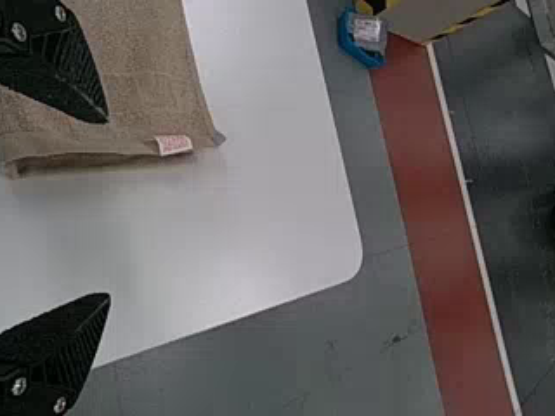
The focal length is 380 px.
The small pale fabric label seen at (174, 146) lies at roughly 31cm from the camera.
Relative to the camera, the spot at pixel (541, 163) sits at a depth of 411cm.
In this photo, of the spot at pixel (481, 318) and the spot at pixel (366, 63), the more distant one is the spot at pixel (481, 318).
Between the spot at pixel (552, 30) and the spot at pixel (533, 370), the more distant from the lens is the spot at pixel (552, 30).
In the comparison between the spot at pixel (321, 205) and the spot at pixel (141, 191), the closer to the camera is the spot at pixel (141, 191).
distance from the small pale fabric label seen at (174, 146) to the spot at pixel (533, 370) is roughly 334cm
